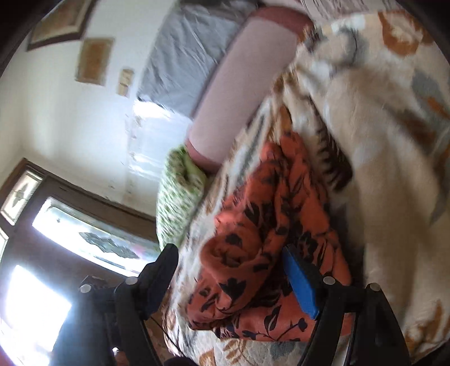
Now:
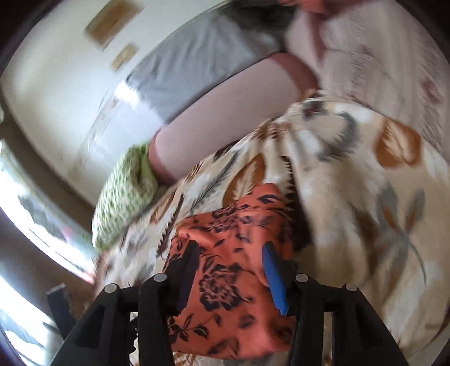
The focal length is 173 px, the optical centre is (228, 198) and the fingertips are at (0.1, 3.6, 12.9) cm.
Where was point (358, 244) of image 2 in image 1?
[412, 153]
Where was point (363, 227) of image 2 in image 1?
[413, 131]
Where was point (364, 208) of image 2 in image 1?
[403, 106]
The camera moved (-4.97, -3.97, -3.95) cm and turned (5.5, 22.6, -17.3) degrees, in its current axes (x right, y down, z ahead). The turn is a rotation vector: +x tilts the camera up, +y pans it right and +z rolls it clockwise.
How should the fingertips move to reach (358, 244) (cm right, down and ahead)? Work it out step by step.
Same point in image 1: (412, 153)
Lens distortion: too large to triangulate
Depth by eye ≈ 14.1 cm
Right of the camera ≈ 13.9 cm
Down from the camera ≈ 4.9 cm
Offset = (right, down, depth) − fingertips = (13.9, 4.9, 14.1) − (0.1, 3.6, 12.9) = (13.8, 1.3, 1.2) cm
Would the fingertips close on that exact spot? no
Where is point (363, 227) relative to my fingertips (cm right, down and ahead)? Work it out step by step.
Same point in image 1: (413, 131)
Lens distortion: too large to triangulate
Depth by eye ≈ 15.3 cm
Right of the camera ≈ 15.7 cm
Down from the camera ≈ 3.4 cm
Offset = (right, down, depth) − fingertips = (15.7, 3.4, 15.3) − (0.1, 3.6, 12.9) = (15.6, -0.2, 2.4) cm
Would the fingertips close on that exact spot? no
